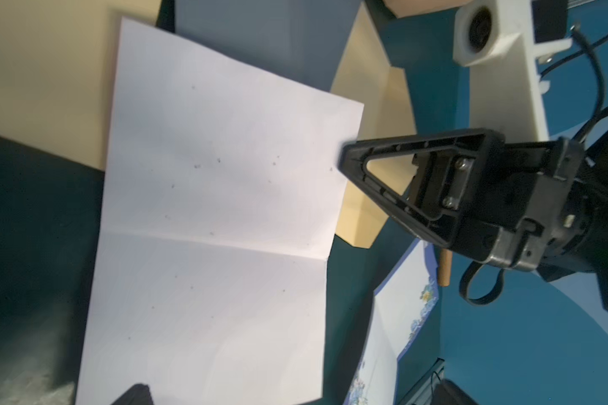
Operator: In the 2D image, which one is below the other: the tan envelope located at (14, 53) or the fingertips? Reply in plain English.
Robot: In the 2D image, the fingertips are below the tan envelope located at (14, 53).
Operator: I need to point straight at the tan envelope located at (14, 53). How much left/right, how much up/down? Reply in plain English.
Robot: In the plane at right angles to the fingers, the tool must move to align with the tan envelope located at (14, 53) by 102 millimetres left and 93 millimetres up.
